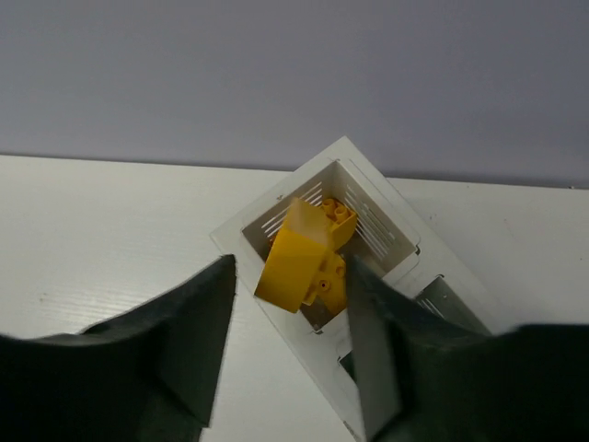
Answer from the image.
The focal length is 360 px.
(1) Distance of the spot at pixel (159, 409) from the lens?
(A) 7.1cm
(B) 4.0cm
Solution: (A)
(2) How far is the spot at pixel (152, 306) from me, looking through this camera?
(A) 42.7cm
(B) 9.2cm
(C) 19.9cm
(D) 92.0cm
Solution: (B)
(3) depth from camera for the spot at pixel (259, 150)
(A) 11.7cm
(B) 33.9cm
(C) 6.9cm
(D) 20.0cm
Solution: (B)
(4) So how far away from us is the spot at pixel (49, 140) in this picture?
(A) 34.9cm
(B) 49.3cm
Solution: (A)
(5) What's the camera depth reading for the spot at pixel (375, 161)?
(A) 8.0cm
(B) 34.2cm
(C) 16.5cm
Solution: (B)
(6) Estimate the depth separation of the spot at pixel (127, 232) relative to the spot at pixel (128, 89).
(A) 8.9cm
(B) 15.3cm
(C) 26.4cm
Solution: (A)
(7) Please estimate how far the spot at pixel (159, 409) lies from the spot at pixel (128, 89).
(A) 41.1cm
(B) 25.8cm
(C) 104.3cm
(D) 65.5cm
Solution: (B)
